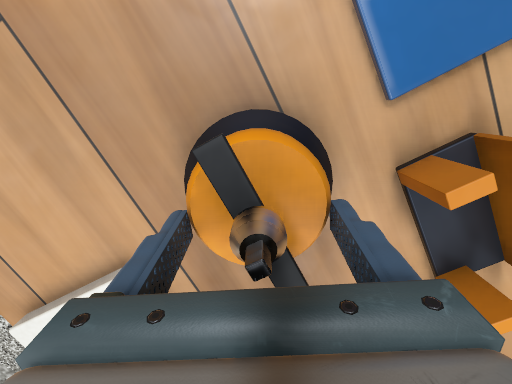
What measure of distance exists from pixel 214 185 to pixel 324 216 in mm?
71

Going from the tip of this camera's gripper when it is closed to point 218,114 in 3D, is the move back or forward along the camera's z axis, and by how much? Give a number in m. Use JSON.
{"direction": "forward", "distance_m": 0.028}

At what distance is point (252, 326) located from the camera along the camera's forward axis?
0.206ft

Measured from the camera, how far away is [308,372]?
0.167 feet

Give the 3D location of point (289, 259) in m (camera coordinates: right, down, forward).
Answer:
(0.017, 0.034, 0.129)

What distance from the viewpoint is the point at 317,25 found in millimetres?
172

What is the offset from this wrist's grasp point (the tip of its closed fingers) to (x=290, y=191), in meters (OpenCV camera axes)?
(0.018, -0.017, -0.016)

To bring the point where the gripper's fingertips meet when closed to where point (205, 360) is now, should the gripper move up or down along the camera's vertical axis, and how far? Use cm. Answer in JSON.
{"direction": "down", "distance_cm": 2.0}

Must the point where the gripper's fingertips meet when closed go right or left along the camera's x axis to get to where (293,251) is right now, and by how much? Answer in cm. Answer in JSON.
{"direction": "right", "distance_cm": 2.1}

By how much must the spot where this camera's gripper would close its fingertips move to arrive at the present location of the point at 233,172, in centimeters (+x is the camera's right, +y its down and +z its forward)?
(-1.2, -2.6, -4.8)

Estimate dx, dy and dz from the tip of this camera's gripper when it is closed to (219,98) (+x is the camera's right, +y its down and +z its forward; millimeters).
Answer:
(-29, -85, 25)

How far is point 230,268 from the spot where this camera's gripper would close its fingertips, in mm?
92

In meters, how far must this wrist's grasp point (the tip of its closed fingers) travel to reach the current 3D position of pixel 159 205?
0.098

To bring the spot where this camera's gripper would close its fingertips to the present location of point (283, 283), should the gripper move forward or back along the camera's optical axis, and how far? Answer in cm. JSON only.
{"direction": "back", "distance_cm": 2.9}

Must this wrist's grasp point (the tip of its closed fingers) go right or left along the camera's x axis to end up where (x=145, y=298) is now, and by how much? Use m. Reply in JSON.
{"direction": "left", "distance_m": 0.034}

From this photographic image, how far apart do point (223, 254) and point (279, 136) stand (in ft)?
0.261

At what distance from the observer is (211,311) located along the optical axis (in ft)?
0.223

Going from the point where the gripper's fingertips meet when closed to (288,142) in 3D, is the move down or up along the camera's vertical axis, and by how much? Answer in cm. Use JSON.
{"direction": "up", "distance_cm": 4.4}

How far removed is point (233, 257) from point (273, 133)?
8.0 cm

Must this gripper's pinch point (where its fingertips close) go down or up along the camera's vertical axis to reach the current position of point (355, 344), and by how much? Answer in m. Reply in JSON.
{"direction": "down", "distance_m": 0.016}
